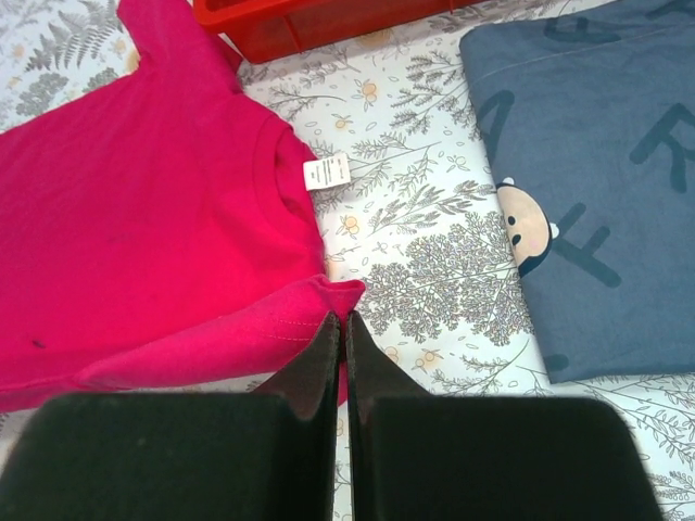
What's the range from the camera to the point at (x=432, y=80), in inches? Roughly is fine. Approximately 15 in.
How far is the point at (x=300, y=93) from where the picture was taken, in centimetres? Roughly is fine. Approximately 42 cm.
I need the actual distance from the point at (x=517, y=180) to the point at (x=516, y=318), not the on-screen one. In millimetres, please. Approximately 104 mm.
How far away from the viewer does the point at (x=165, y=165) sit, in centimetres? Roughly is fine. Approximately 43 cm.
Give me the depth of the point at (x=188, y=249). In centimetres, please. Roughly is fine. Approximately 40 cm.
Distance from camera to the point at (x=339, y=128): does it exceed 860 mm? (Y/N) N.
